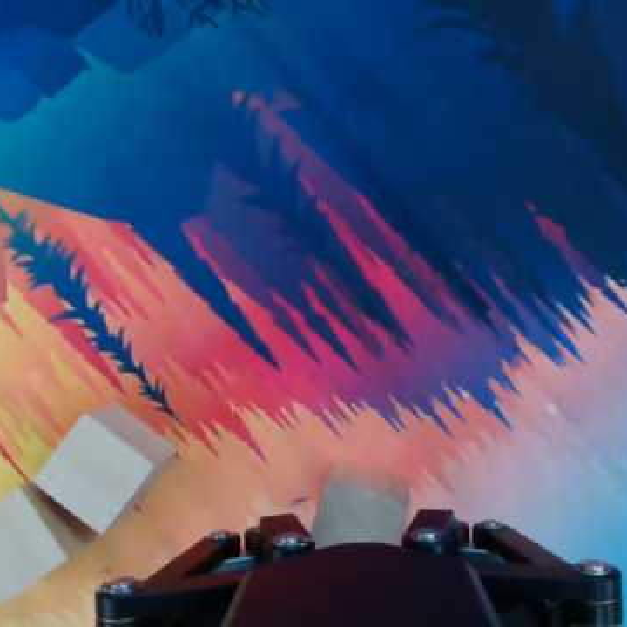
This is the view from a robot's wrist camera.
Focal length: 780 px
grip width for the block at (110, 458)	0.03 m.
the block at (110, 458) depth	0.27 m.
